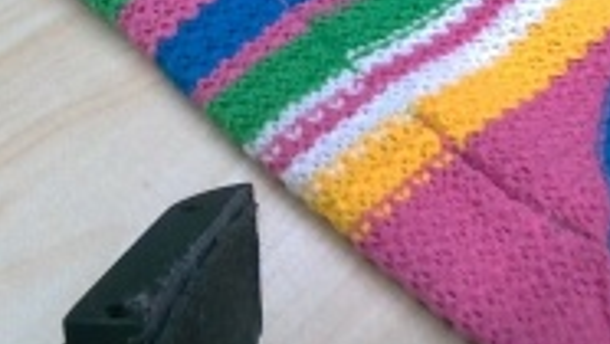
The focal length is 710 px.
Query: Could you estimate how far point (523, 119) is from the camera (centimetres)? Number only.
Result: 15.7
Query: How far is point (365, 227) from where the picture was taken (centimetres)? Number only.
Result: 14.6
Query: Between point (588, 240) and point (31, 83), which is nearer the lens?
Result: point (588, 240)
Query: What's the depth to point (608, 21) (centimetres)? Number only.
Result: 16.9
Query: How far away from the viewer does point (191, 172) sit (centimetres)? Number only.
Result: 16.3
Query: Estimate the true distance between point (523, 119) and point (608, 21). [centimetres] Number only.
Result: 3.9
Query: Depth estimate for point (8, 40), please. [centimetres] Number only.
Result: 18.2
